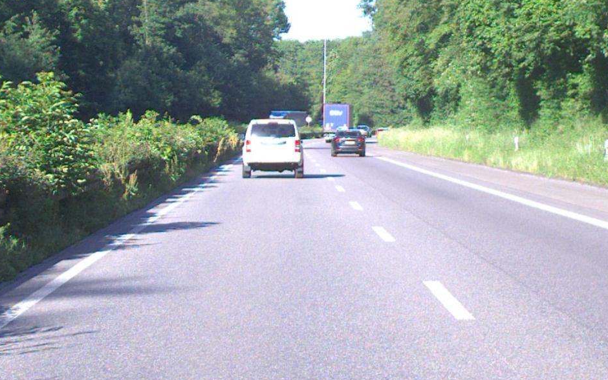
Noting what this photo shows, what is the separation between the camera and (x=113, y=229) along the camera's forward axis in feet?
104

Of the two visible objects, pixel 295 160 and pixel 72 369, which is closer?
pixel 72 369

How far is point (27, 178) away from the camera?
975 inches

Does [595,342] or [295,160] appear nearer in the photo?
[595,342]

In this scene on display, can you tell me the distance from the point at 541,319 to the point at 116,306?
3.82 m

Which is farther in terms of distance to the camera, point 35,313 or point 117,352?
point 35,313

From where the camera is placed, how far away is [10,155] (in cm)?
2468

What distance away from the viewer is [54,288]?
2126 cm

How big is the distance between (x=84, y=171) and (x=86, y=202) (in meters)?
1.05

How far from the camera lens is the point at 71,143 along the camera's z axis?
95.3 feet

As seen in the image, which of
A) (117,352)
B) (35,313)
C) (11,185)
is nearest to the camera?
(117,352)

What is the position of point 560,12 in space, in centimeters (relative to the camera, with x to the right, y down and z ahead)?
(859, -588, 7402)

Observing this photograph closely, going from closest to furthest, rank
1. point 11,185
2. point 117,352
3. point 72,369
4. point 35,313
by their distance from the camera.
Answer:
point 72,369 → point 117,352 → point 35,313 → point 11,185

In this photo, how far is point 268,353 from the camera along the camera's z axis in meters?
15.5

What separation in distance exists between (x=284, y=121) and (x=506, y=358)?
4988 centimetres

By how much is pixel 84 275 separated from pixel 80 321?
216 inches

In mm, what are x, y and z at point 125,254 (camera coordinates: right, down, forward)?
(-2228, 790, 27608)

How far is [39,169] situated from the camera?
2519cm

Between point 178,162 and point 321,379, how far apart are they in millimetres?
36234

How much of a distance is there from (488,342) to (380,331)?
4.07 feet

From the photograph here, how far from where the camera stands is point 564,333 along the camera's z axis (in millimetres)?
17039

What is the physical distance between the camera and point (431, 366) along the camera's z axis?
48.1 feet

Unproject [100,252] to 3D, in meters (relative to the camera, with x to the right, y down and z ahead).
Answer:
(-2.56, 0.77, 27.87)
